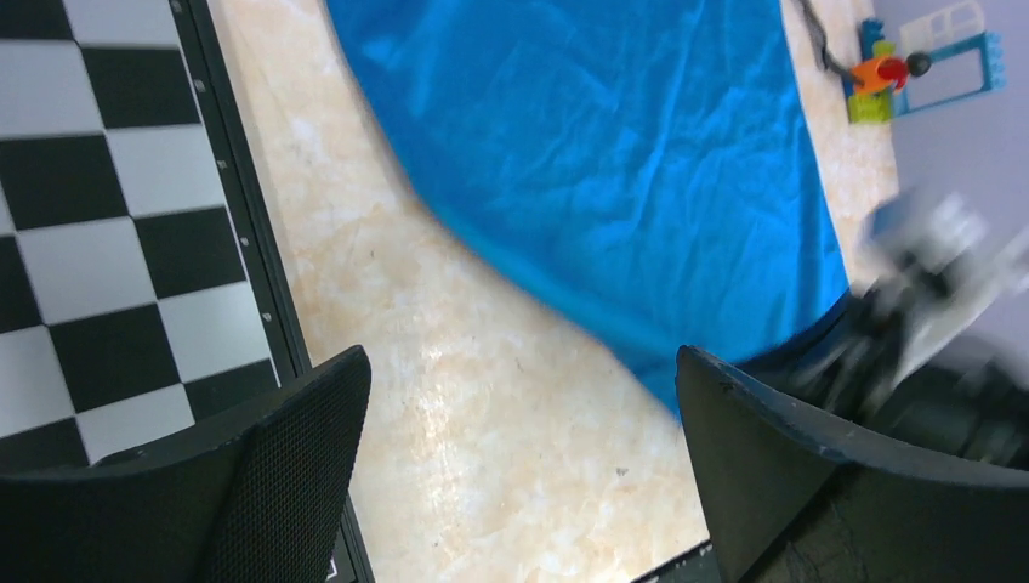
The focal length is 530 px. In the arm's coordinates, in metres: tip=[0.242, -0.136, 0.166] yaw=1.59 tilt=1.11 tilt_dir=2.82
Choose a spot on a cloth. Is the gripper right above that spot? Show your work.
Cloth: at (591, 120)
Spot straight below the gripper: (360, 362)
Error right in the picture ≈ 0.160 m
Error up in the picture ≈ 0.177 m
Picture right, in the arm's axes = (cos(yaw), sin(yaw)) = (cos(1.59), sin(1.59)) = (-0.019, 1.000)
Picture up, in the arm's axes = (-sin(yaw), cos(yaw)) = (-1.000, -0.019)
Move = error right × picture right + error up × picture up = 0.160 × (-0.019, 1.000) + 0.177 × (-1.000, -0.019) = (-0.180, 0.157) m
New position = tip + move = (0.242, -0.136) + (-0.180, 0.157) = (0.062, 0.021) m
Distance to move = √((-0.180)² + 0.157²) = 0.239 m
Lined up (within 0.02 m)? 0.239 ≥ 0.02, so no
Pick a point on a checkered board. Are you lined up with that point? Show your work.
Checkered board: at (134, 340)
Spot straight below the gripper: (360, 362)
Error right in the picture ≈ -0.099 m
Error up in the picture ≈ 0.008 m
Picture right, in the arm's axes = (cos(yaw), sin(yaw)) = (cos(1.59), sin(1.59)) = (-0.019, 1.000)
Picture up, in the arm's axes = (-sin(yaw), cos(yaw)) = (-1.000, -0.019)
Move = error right × picture right + error up × picture up = -0.099 × (-0.019, 1.000) + 0.008 × (-1.000, -0.019) = (-0.006, -0.099) m
New position = tip + move = (0.242, -0.136) + (-0.006, -0.099) = (0.236, -0.235) m
Distance to move = √((-0.006)² + (-0.099)²) = 0.099 m
Lined up (within 0.02 m)? 0.099 ≥ 0.02, so no
